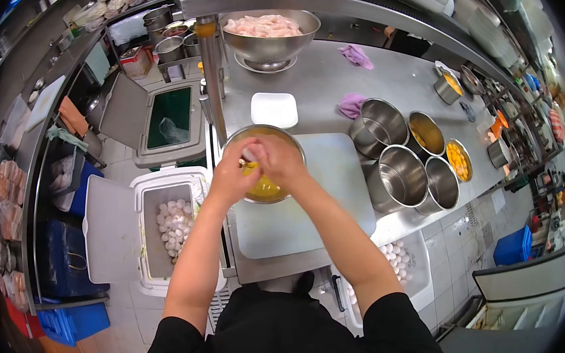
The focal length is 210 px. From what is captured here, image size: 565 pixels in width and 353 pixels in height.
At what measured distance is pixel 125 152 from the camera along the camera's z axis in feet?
5.065

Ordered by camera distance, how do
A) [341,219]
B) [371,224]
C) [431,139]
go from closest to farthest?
[341,219] → [371,224] → [431,139]

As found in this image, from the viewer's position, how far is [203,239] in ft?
1.117

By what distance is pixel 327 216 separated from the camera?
0.368 meters

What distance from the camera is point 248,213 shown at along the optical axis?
0.517 m

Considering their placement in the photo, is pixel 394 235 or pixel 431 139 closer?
pixel 394 235

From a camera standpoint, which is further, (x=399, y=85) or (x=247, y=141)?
(x=399, y=85)

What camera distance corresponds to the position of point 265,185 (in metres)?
0.538

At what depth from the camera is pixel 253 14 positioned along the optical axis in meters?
0.700

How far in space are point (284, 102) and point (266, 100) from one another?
0.061 metres

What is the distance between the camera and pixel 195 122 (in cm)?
85.3

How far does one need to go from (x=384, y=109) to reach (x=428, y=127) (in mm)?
284

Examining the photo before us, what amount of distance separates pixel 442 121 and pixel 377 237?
0.810m

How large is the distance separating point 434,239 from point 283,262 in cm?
197.4

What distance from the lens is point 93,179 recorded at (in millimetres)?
521

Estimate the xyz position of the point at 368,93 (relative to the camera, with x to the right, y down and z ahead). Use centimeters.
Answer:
(39.6, -38.3, 84.2)

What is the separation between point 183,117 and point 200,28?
1067 millimetres

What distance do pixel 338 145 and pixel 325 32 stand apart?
1.789 meters

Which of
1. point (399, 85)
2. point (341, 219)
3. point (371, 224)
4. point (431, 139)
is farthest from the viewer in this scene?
point (399, 85)

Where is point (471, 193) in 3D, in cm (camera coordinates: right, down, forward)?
(96.6, 8.5, 72.4)

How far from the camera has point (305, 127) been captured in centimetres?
72.4

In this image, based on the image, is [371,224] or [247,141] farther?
[371,224]

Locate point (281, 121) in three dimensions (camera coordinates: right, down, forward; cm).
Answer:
(-0.2, -17.0, 63.1)
